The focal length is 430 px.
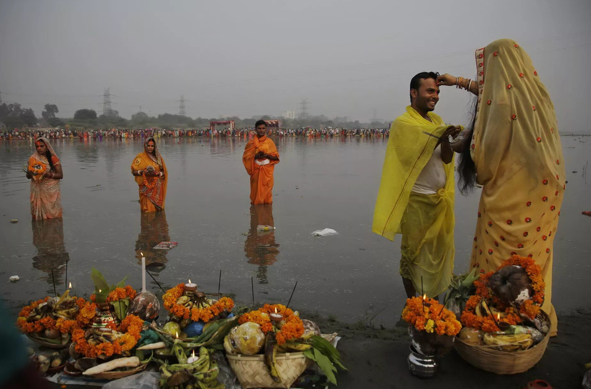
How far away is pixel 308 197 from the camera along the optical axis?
10785 mm

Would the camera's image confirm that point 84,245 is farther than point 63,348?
Yes

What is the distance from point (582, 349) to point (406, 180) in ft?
6.22

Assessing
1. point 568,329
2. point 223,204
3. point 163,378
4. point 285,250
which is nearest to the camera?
point 163,378

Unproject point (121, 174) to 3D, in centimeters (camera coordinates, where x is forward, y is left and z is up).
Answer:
(1539, 627, 71)

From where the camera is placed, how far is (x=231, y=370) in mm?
2836

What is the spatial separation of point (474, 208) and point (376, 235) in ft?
11.5

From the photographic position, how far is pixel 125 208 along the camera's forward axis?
9.45 meters

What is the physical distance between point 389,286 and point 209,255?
2590mm

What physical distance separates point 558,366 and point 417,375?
100 centimetres

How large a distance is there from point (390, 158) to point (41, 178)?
6773mm

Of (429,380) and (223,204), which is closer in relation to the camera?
(429,380)

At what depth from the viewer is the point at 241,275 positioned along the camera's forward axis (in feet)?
17.1

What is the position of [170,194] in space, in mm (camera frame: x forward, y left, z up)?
(11392, 3340, -14)

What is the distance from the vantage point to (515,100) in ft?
10.8

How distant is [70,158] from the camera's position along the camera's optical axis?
22.7 meters

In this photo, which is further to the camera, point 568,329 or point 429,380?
point 568,329

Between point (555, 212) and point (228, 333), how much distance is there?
2632mm

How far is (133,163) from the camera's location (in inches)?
351

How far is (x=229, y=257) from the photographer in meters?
5.97

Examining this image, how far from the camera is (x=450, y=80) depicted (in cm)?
394

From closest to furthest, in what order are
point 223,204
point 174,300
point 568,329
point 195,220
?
point 174,300 < point 568,329 < point 195,220 < point 223,204

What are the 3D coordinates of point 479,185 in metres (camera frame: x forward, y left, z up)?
(3.84, -1.65, 0.08)
